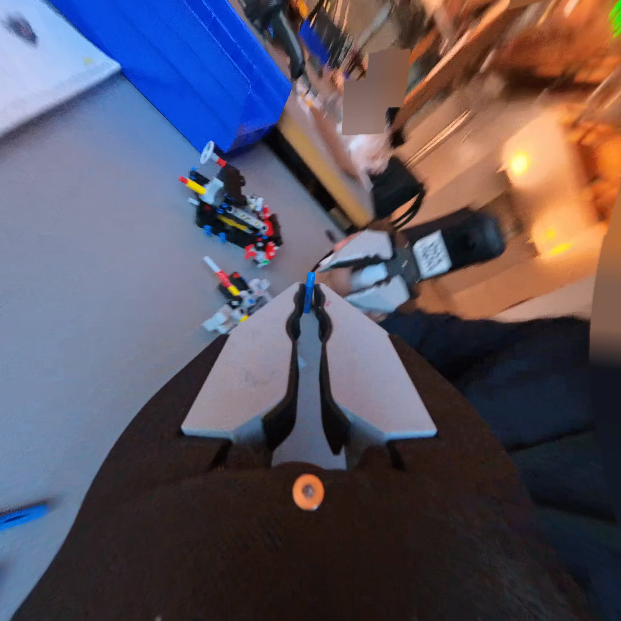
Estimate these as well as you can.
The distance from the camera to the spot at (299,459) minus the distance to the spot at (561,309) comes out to -2712 millimetres.
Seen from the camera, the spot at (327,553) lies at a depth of 43 millimetres.
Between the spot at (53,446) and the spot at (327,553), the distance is 142 millimetres.
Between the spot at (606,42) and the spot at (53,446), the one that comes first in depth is the spot at (53,446).
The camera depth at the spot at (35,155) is 174 millimetres.
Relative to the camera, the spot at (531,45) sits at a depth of 3406 millimetres.
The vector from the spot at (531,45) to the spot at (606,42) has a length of 1062 millimetres.
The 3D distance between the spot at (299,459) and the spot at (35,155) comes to 288 millimetres.
